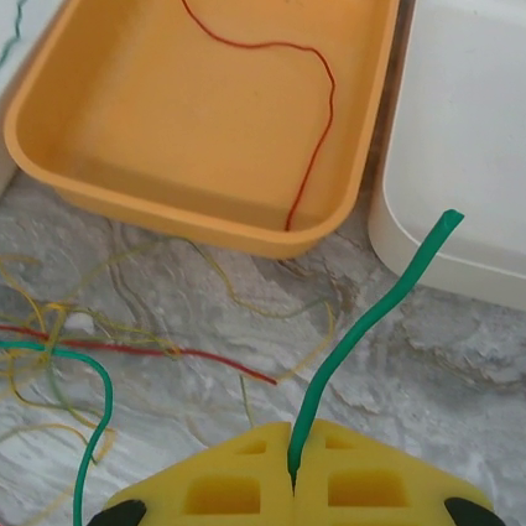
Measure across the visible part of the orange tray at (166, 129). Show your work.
Physical size ≈ 24.9 cm
Edge pixels: (41, 47), (374, 120)
Size in pixels = √((374 − 41)² + (120 − 47)²) = 341 px
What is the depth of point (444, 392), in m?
0.360
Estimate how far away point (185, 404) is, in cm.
33.8
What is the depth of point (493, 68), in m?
0.482
